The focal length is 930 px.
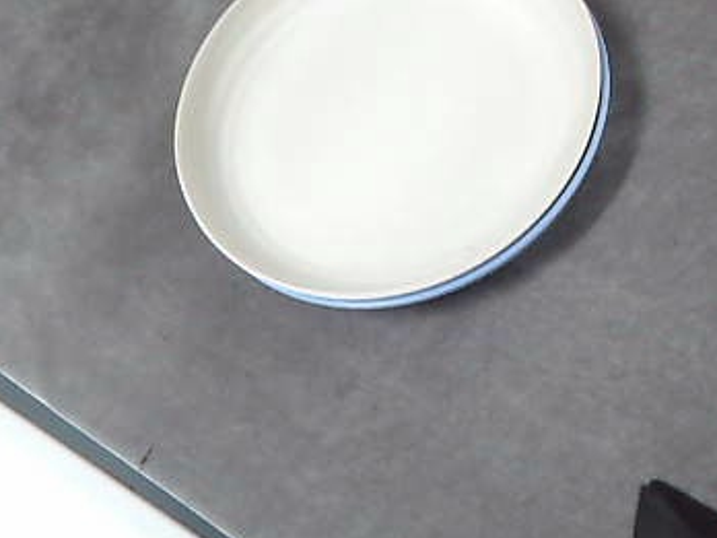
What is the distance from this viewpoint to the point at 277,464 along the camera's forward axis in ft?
1.35

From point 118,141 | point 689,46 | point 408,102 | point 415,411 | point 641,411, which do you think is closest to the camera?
point 641,411

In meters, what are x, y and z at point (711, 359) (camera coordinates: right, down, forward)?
(0.136, 0.035, 0.370)

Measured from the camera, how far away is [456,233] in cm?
41.8

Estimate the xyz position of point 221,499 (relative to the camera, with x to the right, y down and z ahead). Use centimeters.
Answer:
(-6.1, 10.4, 41.1)

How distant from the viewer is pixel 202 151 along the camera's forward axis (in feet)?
1.54

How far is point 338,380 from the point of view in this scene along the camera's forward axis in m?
0.42

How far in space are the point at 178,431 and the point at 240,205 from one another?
11.5cm

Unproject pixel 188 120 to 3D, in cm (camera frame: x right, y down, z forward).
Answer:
(-8.7, -7.6, 47.2)

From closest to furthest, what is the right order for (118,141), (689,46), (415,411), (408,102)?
(415,411), (689,46), (408,102), (118,141)

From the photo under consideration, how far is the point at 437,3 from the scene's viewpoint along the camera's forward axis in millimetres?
471

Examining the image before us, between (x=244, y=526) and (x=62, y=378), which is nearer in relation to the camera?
(x=244, y=526)

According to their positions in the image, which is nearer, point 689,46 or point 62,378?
point 689,46

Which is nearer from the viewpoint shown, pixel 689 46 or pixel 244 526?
pixel 244 526

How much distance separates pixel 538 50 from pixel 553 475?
195mm

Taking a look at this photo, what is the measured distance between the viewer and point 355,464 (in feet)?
1.31

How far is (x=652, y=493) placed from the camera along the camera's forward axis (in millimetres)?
123

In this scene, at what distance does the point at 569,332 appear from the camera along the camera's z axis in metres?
0.39

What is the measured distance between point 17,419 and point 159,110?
188mm

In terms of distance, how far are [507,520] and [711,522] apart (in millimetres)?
269

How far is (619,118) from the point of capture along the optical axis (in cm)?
42.7

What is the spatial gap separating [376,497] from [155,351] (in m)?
0.14

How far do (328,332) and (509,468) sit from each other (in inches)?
4.14
